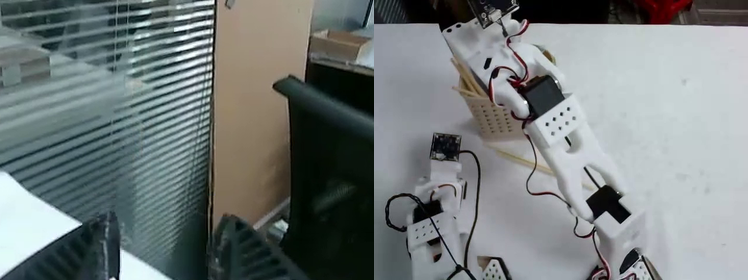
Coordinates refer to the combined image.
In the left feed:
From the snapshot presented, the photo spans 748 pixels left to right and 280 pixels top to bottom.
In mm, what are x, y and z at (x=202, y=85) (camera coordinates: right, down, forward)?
(38, -132, 1154)

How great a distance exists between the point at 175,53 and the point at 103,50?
0.713ft

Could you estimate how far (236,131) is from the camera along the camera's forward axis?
47.65 inches

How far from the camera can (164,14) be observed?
974 mm

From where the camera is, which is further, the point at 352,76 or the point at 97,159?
the point at 352,76

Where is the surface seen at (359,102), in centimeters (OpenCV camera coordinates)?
(57.0, -12.4, 162.7)

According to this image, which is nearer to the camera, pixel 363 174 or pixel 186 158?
pixel 363 174

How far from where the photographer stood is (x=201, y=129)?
1210 mm

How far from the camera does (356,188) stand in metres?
0.584

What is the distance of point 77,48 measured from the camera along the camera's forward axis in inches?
32.05

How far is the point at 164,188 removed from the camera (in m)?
1.149

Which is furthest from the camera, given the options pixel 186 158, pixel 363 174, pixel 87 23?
pixel 186 158

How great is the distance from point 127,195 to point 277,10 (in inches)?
24.73

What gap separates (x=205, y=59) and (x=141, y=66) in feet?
0.711

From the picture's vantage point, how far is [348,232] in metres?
0.653

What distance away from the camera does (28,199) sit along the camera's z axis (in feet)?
2.058

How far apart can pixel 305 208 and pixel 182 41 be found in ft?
1.635
